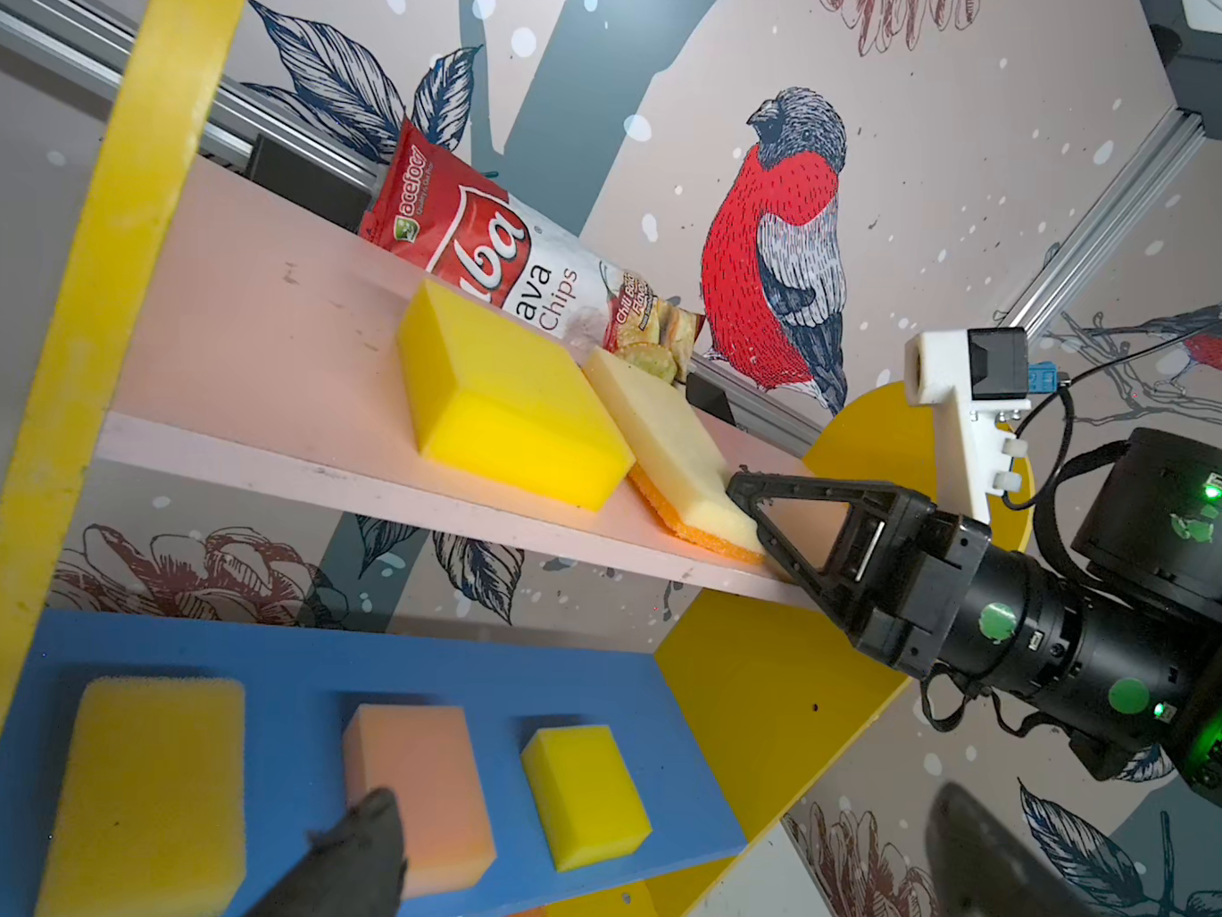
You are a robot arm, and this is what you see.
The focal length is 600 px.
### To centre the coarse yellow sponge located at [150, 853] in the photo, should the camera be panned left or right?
left

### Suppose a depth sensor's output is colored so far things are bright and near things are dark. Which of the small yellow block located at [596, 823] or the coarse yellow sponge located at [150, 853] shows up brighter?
the small yellow block

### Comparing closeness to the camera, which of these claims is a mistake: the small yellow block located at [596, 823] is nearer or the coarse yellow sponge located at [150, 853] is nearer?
the small yellow block is nearer

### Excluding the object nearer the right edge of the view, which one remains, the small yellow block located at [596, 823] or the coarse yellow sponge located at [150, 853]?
the coarse yellow sponge

